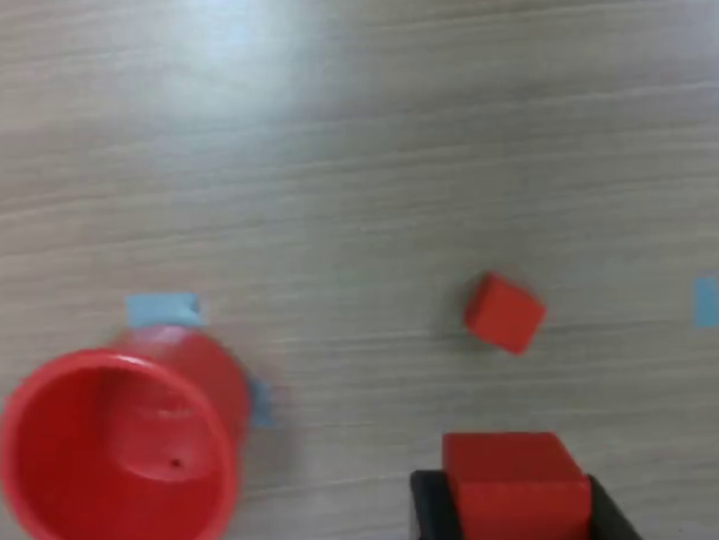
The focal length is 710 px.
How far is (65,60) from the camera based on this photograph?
1.064 ft

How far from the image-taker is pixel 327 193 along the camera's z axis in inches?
13.02

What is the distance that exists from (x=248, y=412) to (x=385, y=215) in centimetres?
11.4

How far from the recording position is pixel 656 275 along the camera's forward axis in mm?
332

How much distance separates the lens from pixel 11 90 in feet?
1.08

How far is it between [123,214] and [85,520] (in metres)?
0.14

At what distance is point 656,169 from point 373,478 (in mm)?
197

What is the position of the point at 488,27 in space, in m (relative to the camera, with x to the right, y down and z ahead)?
(0.056, -0.105, 0.314)

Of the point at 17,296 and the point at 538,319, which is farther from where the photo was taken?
the point at 17,296

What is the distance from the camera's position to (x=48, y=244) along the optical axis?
34.1cm

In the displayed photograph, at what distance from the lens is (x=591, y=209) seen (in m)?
0.33

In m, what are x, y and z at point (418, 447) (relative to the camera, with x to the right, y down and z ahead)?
(0.029, 0.087, 0.353)

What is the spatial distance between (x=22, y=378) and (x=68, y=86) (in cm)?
14.3

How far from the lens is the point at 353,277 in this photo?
1.108 feet

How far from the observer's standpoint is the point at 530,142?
32.3cm

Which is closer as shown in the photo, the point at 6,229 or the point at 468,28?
the point at 468,28

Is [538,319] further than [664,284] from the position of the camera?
No

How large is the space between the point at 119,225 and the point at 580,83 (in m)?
0.22

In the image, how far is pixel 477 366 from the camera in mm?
344

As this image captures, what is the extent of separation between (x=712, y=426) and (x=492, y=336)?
123 millimetres

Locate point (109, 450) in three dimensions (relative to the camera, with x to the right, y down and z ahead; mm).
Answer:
(-121, 87, 350)
